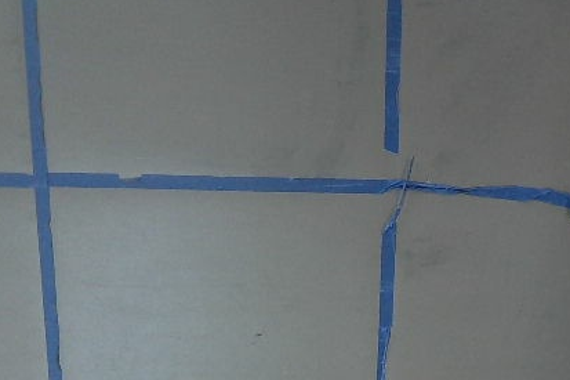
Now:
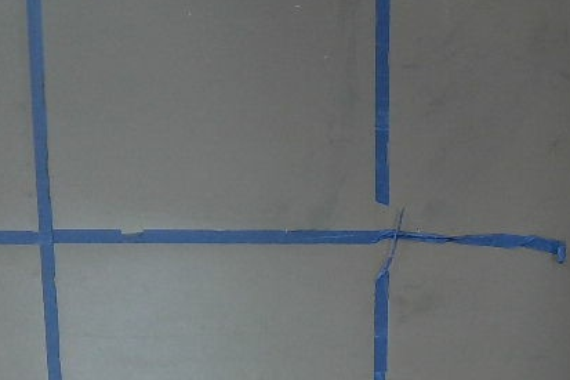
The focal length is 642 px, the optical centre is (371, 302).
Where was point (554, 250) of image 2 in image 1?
[569, 204]
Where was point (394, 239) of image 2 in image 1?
[402, 190]
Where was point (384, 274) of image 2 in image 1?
[392, 226]
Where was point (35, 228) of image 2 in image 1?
[29, 171]
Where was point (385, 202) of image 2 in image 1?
[395, 150]
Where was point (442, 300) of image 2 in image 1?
[451, 254]
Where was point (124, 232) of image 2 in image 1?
[123, 177]
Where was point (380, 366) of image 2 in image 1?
[385, 321]
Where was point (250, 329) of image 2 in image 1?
[252, 280]
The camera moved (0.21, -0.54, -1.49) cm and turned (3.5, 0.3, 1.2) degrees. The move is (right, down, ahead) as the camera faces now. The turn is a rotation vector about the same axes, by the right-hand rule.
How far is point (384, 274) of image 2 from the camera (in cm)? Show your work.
Same point in image 1: (392, 226)
Lens distortion: small
Without the rotation = (392, 226) rotated by (-3.5, -0.3, -1.2) degrees = (387, 265)
Parallax in y = 265 - 274 = -9 px, too small to triangulate
Depth by eye ≈ 47.6 cm
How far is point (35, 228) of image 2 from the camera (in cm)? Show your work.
Same point in image 1: (29, 171)
Lens distortion: small
Without the rotation = (29, 171) rotated by (-3.5, -0.3, -1.2) degrees = (26, 218)
Parallax in y = 218 - 228 = -10 px
Pixels from centre = 218 - 302 = -84 px
Depth = (focal length · move down - pixels from centre · move ahead) / parallax = (642 · (-0.54) - (-84) · (-1.49)) / (-10) = (-346.68 - 125.16) / (-10) = -471.84 / (-10) = 47.2 cm
